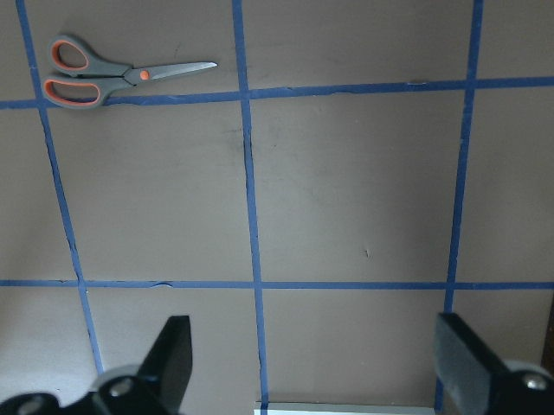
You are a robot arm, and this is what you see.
1. how far away is the point at <316, 290> from the camera in this shot
Tell me briefly.
0.503 m from the camera.
2. depth from camera for the point at <468, 255>
Answer in a sentence.
The point at <468, 255> sits about 0.470 m away.
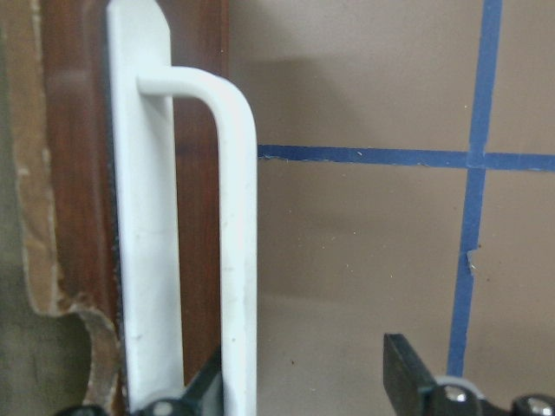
3. how far away is the point at <462, 307> from the camera in this shot
Tell me briefly.
0.252 m from the camera.
4. depth from camera for the point at <325, 307>
Answer in a sentence.
The point at <325, 307> sits about 0.278 m away.
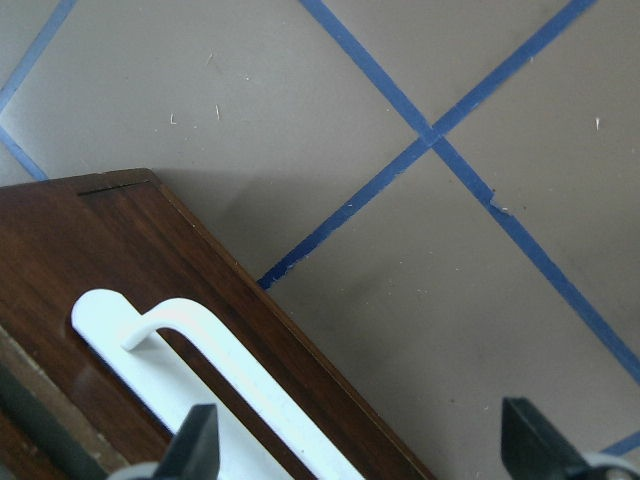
5. how far away is the point at <139, 455> from the camera in this shot
Tell me briefly.
0.158 m from the camera.
6. depth from camera for the point at <586, 420>
Answer in a sentence.
The point at <586, 420> sits about 0.312 m away.
